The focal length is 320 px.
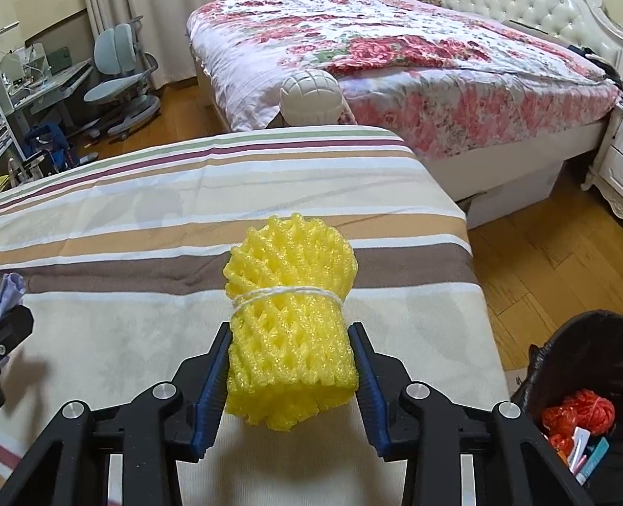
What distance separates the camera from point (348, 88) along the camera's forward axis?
0.454m

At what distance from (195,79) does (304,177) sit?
8.590 ft

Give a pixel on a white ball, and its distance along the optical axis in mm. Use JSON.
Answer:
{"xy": [313, 98], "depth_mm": 383}

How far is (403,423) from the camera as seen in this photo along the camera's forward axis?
6.7 centimetres

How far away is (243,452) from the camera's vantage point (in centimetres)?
11.3

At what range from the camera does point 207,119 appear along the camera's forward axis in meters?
1.755

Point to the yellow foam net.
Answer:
(290,328)

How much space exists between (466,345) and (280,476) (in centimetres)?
10.8

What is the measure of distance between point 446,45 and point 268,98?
0.500 meters

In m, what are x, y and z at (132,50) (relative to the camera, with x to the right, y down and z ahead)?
(-1.193, -1.392, 1.559)

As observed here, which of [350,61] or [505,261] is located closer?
[350,61]

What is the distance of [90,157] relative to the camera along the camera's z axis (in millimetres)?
1566

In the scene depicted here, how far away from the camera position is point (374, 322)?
0.507 feet

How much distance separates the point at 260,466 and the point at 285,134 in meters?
0.272

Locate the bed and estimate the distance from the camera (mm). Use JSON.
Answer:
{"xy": [394, 52], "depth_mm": 499}

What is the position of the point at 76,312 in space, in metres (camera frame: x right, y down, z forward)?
(-0.152, 0.039, 0.160)

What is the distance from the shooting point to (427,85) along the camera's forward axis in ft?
1.612

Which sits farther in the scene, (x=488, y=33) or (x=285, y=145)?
(x=488, y=33)

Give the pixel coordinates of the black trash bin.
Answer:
[609,415]

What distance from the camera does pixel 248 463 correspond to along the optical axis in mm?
109

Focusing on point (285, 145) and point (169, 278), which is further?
point (285, 145)
